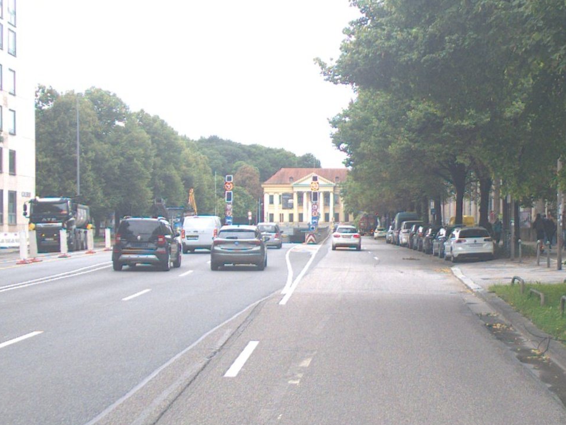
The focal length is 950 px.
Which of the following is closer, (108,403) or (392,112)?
(108,403)

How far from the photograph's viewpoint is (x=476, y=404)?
812 centimetres

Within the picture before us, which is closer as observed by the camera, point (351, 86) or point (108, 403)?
point (108, 403)

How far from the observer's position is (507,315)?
16007 mm

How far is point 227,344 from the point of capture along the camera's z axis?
12.3 m

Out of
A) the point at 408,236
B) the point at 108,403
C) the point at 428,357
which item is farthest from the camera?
the point at 408,236

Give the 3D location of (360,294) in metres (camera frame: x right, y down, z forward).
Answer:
(1.79, 1.79, 21.73)

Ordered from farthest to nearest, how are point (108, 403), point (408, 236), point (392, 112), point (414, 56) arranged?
point (408, 236) → point (392, 112) → point (414, 56) → point (108, 403)

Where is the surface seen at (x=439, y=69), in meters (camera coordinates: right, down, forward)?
(2.80, -2.43, 16.83)

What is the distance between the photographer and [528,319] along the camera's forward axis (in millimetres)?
14791

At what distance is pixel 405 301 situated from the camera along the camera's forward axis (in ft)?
63.1

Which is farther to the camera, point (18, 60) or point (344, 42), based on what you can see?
point (18, 60)

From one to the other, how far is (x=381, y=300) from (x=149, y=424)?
1275 cm

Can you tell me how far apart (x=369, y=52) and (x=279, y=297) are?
19.8 ft

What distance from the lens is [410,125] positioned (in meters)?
37.9

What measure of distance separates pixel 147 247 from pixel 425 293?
10.9m

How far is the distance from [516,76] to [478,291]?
5.25 meters

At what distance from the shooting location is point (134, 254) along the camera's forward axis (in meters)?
29.8

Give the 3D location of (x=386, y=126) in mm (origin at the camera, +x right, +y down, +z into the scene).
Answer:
(4263, -3417, 39147)

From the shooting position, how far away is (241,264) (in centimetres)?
3127

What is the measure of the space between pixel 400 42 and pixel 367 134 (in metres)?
24.1

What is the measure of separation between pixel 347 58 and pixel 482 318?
5277 millimetres

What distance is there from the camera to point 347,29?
17.9 metres
